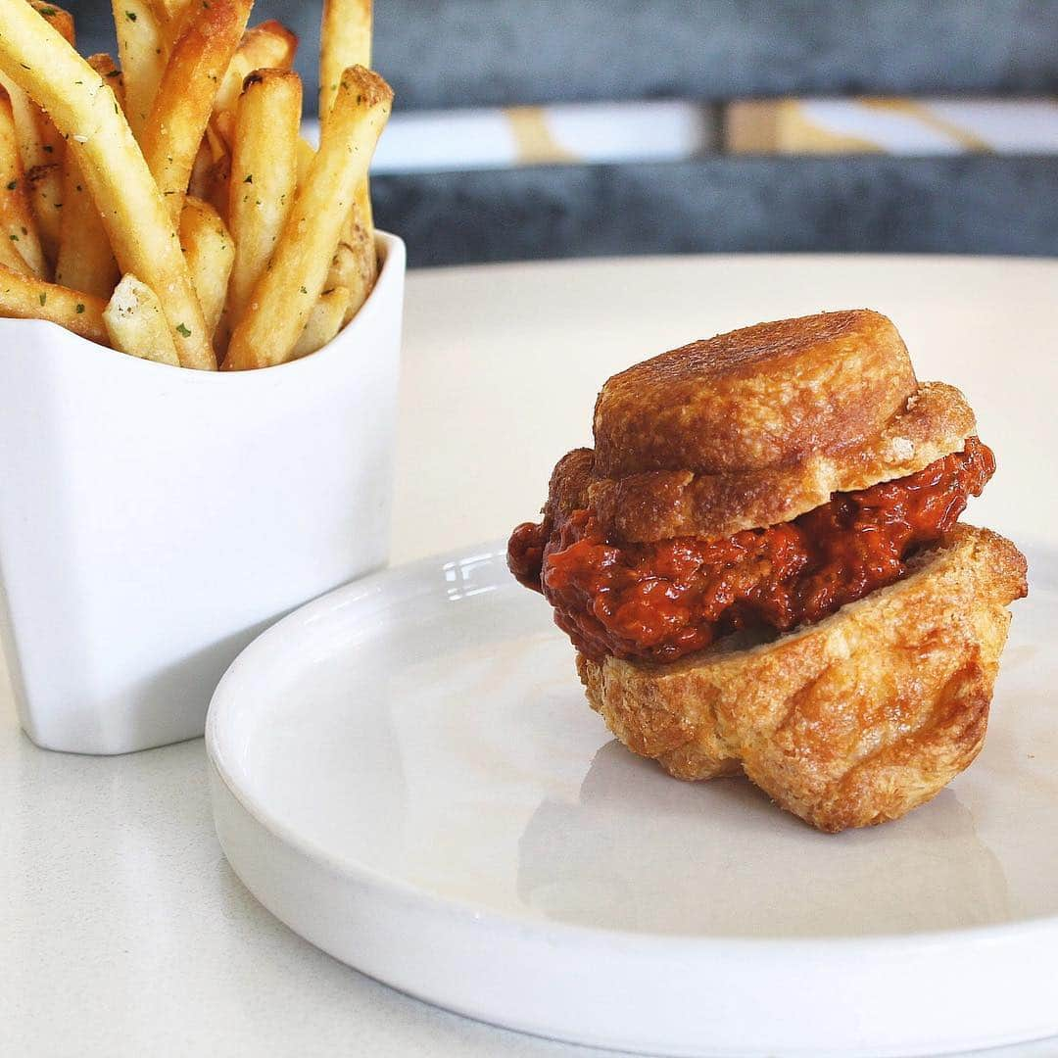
1. Tell me how far into the scene the top pastry bun located at [759, 426] sits, measured from the camera.
0.435 m
2. Depth reading at the sandwich filling?
0.447 m
3. gripper aperture needed for the golden french fry located at [313, 225]?
0.011 m
4. To pick up the fried chicken sandwich, how wide is it across?
0.091 m
5. Length of the top pastry bun located at [759, 426] (longest side)?
0.080 m
6. How long does the sandwich filling measure from end to end?
0.090 m
